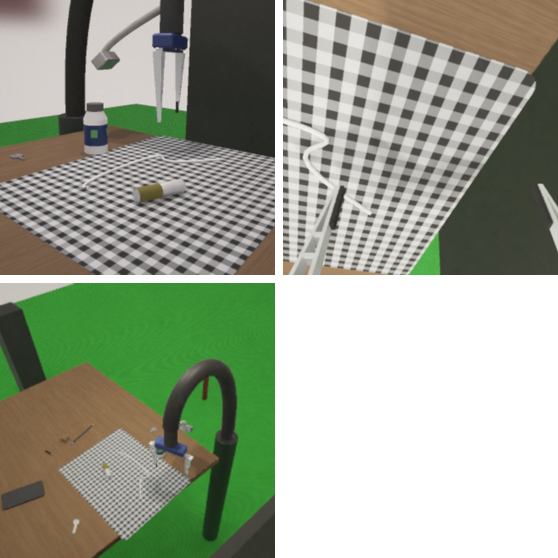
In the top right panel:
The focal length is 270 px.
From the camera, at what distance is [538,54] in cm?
15.8

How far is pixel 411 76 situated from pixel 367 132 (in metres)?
0.059

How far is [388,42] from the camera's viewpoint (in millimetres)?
154

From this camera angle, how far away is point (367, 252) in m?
0.328

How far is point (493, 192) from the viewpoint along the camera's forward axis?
2.649 feet

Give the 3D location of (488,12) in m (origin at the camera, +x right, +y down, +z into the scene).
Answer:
(0.037, -0.067, 0.143)

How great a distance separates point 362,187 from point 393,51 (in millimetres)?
134

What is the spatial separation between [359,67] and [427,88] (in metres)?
0.044

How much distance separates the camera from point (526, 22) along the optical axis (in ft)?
0.480

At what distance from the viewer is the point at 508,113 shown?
187mm

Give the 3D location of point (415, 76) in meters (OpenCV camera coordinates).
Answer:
(-0.003, -0.039, 0.168)

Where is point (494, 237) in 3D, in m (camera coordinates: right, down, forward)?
(0.205, 0.273, 0.735)

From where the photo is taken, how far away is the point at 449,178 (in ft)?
0.766

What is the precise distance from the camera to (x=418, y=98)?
17.9 cm

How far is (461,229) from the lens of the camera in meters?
0.930
